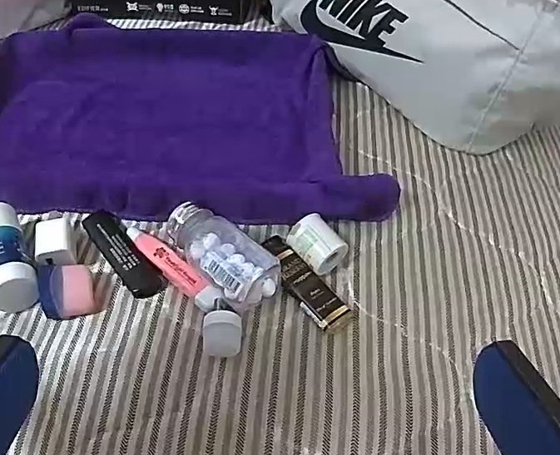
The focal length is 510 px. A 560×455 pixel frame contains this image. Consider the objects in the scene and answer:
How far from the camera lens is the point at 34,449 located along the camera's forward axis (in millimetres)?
255

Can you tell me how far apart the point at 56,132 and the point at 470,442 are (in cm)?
40.4

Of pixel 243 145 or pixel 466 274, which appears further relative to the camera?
pixel 243 145

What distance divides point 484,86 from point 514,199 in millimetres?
100

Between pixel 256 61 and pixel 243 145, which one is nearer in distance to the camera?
pixel 243 145

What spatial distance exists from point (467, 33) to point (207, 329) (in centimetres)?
29.0

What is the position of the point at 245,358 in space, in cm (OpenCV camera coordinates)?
(-2.1, 8.0, 30.5)

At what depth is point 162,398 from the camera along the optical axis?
0.284m

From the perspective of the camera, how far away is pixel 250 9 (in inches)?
22.91

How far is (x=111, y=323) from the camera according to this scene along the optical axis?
1.030 feet

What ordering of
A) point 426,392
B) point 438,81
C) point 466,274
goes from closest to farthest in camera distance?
point 426,392 → point 466,274 → point 438,81

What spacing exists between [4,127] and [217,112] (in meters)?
0.203

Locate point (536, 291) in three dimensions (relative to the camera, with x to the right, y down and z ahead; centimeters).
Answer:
(19.0, 4.9, 34.4)

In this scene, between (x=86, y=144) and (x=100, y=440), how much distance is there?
0.824 ft

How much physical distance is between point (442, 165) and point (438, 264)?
10.6cm

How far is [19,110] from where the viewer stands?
1.431 feet

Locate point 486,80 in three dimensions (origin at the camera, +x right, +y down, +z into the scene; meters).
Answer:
(0.163, -0.113, 0.366)

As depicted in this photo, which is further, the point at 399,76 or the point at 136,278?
the point at 399,76

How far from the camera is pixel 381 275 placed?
1.145ft

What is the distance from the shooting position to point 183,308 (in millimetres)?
325

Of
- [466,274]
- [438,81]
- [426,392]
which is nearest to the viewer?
[426,392]

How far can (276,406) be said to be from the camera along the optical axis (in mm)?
286

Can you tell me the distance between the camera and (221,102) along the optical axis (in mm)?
450
